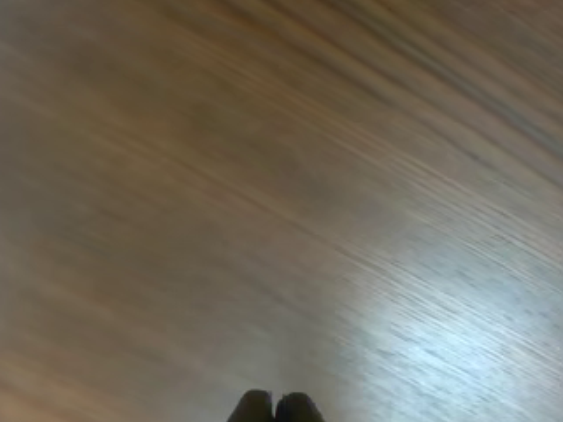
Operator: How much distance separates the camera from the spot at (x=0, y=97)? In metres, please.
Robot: 0.251 metres
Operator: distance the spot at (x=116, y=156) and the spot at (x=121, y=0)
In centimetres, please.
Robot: 6.8 centimetres
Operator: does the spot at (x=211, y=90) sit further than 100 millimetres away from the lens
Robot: Yep
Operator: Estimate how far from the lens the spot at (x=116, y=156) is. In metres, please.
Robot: 0.257 metres
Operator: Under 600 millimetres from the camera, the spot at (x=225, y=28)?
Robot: Yep
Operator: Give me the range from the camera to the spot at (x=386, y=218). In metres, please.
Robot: 0.255 metres
